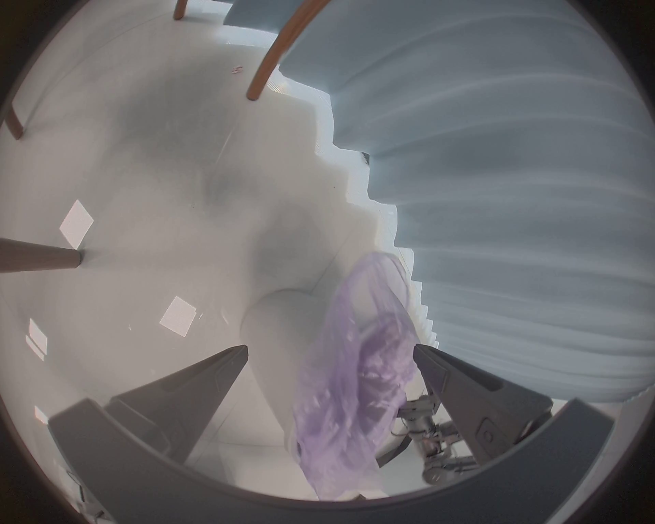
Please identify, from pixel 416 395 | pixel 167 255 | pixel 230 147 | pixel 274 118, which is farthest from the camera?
pixel 416 395

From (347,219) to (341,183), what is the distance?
9.8 cm

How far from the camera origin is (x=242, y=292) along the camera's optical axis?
0.303 metres

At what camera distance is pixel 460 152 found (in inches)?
10.56

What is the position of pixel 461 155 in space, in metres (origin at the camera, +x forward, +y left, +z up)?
(0.267, -0.270, 0.215)

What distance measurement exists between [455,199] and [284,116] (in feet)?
1.535

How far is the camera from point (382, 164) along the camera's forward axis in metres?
0.411

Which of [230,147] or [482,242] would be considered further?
[482,242]

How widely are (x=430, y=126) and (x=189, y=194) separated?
0.461 meters

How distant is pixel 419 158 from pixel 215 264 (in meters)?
0.471

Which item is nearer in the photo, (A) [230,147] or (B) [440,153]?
(A) [230,147]

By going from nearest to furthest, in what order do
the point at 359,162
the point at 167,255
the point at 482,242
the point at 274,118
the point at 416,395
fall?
the point at 167,255, the point at 274,118, the point at 482,242, the point at 359,162, the point at 416,395

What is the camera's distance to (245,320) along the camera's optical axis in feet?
1.006

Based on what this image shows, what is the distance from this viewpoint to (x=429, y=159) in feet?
1.051

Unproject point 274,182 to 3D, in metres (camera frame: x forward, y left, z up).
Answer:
(0.322, 0.106, 0.159)

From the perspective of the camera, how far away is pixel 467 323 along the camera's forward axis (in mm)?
714

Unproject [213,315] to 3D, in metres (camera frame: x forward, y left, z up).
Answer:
(0.269, 0.202, -0.092)

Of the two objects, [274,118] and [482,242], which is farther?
[482,242]

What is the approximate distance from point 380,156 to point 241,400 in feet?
2.220

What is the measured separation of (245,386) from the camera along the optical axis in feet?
0.999

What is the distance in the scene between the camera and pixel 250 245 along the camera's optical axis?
30.7 cm

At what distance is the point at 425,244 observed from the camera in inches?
19.15

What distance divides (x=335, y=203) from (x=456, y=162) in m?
0.290
